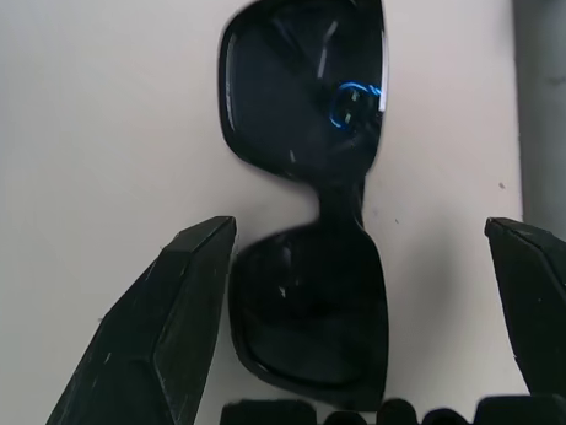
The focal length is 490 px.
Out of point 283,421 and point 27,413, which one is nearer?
point 283,421

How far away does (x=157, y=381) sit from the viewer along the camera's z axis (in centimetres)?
8.0

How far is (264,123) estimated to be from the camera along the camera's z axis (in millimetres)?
156

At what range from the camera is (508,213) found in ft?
0.593

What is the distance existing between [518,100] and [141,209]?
0.455ft

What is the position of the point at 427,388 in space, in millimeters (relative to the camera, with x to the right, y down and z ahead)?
(57, 69, 188)

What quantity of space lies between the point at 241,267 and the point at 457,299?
84 millimetres

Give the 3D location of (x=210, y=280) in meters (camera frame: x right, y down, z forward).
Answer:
(-0.016, 0.015, 0.109)

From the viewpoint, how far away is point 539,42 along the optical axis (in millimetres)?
161

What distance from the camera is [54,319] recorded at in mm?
160

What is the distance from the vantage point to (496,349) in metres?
0.191

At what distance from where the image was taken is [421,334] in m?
0.184

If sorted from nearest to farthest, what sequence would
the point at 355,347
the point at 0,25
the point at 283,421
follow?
the point at 283,421
the point at 0,25
the point at 355,347

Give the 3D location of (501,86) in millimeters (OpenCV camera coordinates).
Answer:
(80, -46, 171)

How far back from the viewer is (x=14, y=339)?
0.520ft

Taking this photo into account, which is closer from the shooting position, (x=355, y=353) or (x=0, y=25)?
(x=0, y=25)

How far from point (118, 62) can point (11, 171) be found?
0.046 m

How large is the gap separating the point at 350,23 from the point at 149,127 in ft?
0.230

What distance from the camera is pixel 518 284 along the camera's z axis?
0.340ft

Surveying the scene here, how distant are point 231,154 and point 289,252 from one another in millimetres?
37

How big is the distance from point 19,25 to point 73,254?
0.070m

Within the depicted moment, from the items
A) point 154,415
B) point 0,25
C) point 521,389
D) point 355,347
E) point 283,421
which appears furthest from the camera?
point 521,389

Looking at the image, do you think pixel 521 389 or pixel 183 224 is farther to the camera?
pixel 521 389
